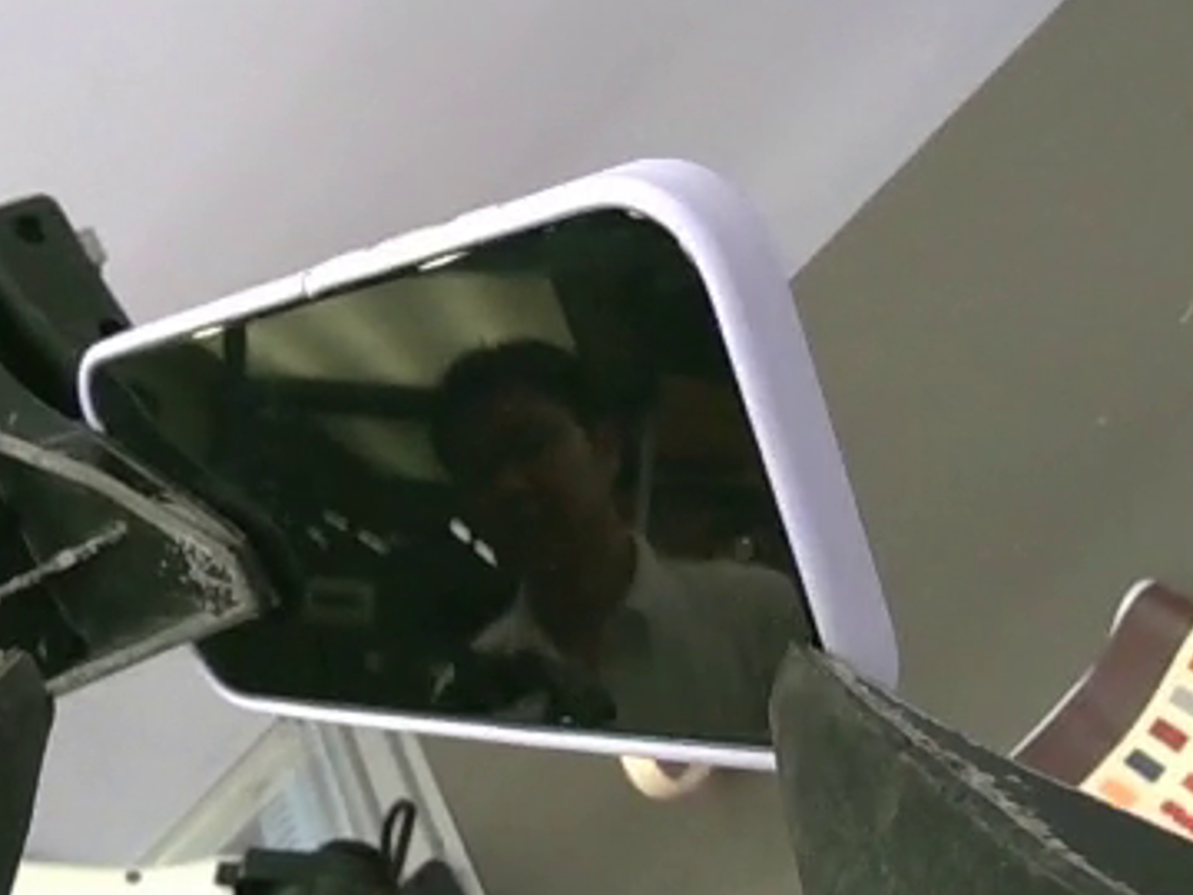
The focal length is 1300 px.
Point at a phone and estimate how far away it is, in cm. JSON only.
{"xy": [521, 449], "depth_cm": 16.4}
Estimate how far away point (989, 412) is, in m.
0.620
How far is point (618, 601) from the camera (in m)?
0.164
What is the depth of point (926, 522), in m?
0.609
